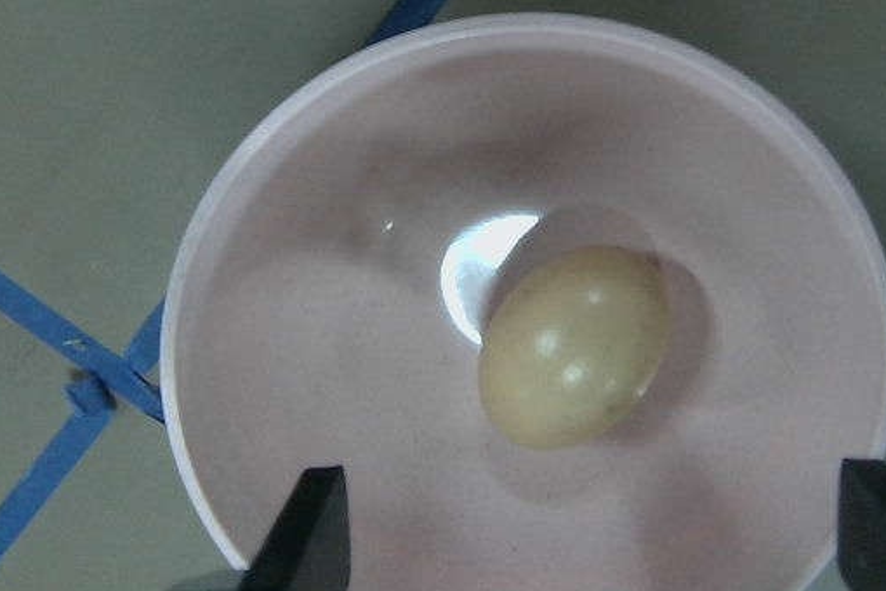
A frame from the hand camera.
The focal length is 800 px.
The bowl at (468, 150) is the goal: which vertical direction on screen gets the egg there?
Options: down | up
-> up
Tell me: right or left, which direction moves the gripper away from the bowl at (468, 150)?
Options: left | right
-> right
Suppose the gripper extends 10 centimetres forward. Do the fingertips end up beyond the point level with the bowl at (468, 150)?
Options: No | Yes
-> Yes
